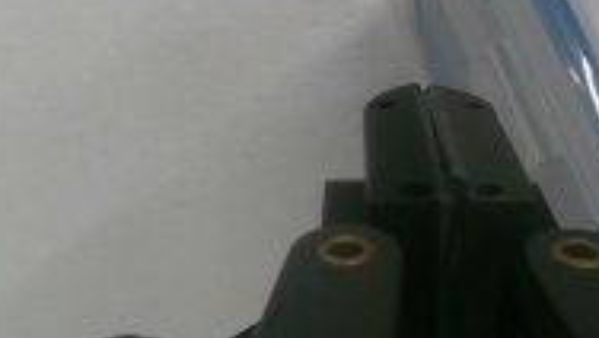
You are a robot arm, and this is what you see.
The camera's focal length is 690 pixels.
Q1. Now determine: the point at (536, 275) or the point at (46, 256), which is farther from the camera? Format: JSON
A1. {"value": "point at (46, 256)"}

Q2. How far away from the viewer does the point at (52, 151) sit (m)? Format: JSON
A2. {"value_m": 0.156}

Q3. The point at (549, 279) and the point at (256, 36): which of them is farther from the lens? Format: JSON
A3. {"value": "point at (256, 36)"}

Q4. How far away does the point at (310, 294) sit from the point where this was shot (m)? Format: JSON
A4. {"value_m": 0.072}

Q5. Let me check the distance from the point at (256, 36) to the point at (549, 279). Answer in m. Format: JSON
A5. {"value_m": 0.114}

